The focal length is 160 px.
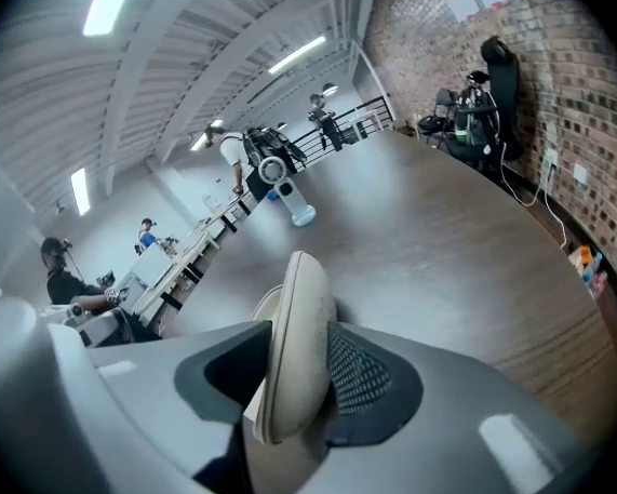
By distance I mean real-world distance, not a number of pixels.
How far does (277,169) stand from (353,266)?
0.258 meters

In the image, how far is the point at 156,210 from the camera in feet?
9.840

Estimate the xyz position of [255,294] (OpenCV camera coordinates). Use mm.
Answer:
(-100, 91, 294)

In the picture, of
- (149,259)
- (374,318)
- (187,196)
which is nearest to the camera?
(374,318)

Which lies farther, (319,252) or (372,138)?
(372,138)

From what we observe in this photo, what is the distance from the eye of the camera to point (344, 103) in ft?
13.273

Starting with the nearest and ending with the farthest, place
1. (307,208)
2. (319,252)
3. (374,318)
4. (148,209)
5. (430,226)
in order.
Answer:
(374,318)
(430,226)
(319,252)
(307,208)
(148,209)

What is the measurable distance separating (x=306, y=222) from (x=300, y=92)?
19.092ft

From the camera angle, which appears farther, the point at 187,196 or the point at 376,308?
the point at 187,196

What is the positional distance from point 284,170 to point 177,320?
50.9cm

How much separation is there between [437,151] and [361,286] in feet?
1.377

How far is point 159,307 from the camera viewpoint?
2.592 meters

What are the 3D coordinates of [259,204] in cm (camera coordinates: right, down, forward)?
(-26.0, -22.7, 83.6)

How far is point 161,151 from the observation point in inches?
113.60

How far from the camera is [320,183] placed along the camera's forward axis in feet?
1.887

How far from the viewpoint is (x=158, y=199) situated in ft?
10.003

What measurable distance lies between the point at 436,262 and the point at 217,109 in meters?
5.479

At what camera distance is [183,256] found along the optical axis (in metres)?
1.145

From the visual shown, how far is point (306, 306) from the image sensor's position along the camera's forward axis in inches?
4.39

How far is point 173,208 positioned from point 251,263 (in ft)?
14.924

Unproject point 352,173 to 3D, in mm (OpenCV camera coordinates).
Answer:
(144, -235, 490)

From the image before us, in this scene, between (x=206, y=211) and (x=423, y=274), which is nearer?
(x=423, y=274)

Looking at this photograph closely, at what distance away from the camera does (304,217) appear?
0.402 meters
